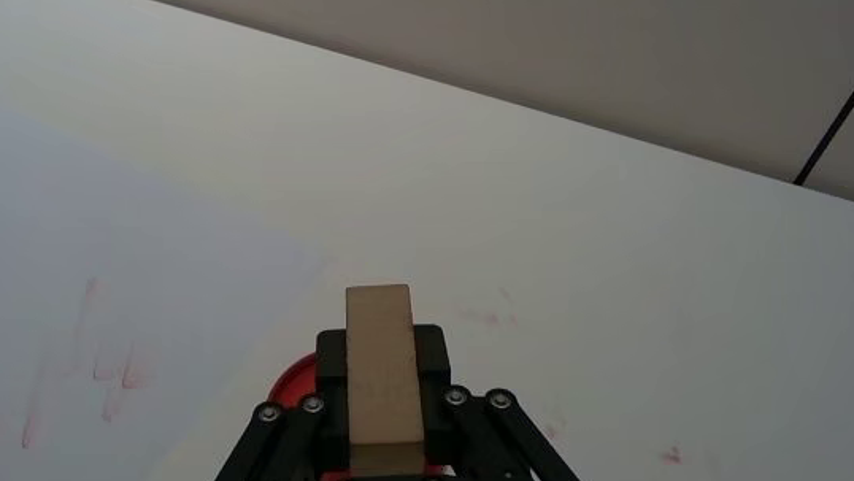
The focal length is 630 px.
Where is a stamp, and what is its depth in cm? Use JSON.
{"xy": [381, 378], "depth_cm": 14.8}
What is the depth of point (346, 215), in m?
0.31
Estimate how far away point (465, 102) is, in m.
0.40
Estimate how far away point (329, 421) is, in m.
0.14
